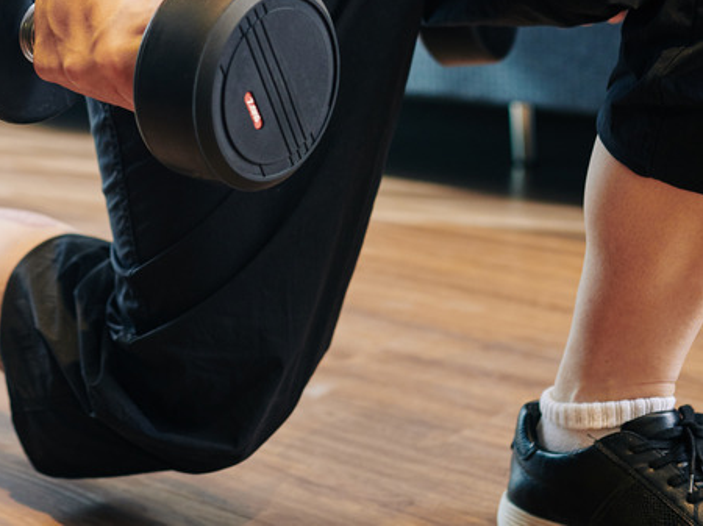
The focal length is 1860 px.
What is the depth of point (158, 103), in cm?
110.4
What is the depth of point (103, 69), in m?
1.159
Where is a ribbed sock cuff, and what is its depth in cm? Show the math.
Position in the image: (599, 411)
Endpoints: (542, 414), (675, 405)
Apparent span = sqrt((675 - 542)^2 + (414 - 405)^2) = 133 px
Physical span: about 9.3 cm
Distance = focal length * physical span / apparent span = 1860 * 9.3 / 133 = 130.1 cm
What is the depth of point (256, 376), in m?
1.314
